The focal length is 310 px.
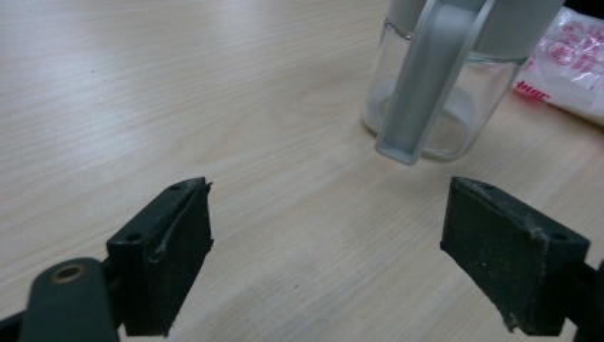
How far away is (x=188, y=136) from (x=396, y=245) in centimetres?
13.0

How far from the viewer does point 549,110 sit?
0.241 m

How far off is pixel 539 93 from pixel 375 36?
0.500 ft

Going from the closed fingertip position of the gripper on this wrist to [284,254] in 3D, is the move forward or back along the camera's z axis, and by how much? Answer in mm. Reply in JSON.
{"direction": "forward", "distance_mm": 21}

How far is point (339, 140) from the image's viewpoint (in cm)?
19.2

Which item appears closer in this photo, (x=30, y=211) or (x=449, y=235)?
(x=449, y=235)

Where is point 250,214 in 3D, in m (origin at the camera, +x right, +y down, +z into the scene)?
(-0.025, 0.021, 0.148)

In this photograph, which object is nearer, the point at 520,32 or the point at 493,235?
the point at 493,235

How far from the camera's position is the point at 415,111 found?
141mm

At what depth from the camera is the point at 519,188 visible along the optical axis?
0.577ft

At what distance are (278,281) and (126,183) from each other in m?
0.092

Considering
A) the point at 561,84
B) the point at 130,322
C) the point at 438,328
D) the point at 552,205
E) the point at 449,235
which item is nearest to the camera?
the point at 130,322

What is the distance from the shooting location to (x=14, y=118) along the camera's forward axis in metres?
0.178

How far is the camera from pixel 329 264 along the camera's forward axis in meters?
0.133

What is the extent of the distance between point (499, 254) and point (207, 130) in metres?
0.162

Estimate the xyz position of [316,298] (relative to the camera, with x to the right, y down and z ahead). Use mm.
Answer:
(6, 51, 123)

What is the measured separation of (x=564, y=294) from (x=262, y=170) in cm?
13.3

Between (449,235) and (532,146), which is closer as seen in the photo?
(449,235)

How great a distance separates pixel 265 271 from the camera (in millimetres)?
128

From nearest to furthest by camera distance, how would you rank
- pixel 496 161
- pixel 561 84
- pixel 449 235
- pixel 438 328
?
pixel 449 235 < pixel 438 328 < pixel 496 161 < pixel 561 84

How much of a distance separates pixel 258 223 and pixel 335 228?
0.036m

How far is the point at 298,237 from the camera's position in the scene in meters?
0.141

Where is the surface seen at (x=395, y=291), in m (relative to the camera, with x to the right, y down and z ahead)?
(0.038, 0.050, 0.127)

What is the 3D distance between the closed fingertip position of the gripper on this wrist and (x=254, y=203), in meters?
0.052

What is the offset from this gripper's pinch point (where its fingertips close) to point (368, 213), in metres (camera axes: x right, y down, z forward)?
(0.023, 0.013, 0.041)

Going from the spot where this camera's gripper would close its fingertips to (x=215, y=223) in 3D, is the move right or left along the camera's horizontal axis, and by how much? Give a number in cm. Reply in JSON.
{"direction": "left", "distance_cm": 4.9}

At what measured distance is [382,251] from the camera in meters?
0.140
